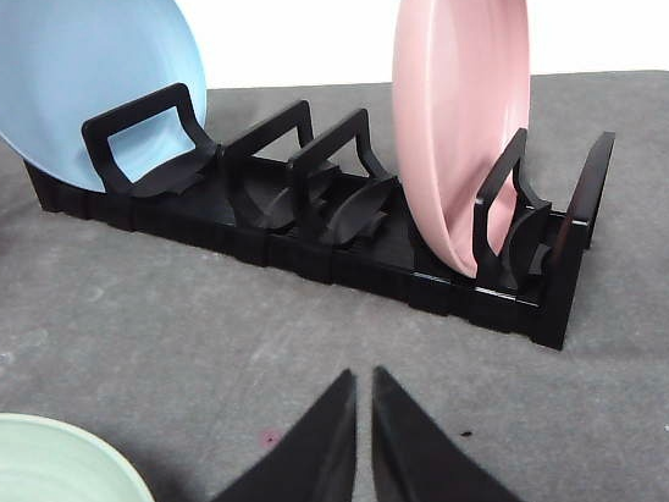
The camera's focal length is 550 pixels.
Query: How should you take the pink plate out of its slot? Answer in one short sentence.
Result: Grip it gently by the rim and lift it straight up out of the slot.
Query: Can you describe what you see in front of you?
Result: A black dish rack holding a blue plate and a pink plate stands on a grey surface, with part of a pale green dish at the lower left.
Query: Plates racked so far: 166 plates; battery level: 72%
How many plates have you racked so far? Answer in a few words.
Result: 166 plates so far.
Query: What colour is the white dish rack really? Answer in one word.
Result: Black.
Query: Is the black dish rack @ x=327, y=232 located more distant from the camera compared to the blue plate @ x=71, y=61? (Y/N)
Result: N
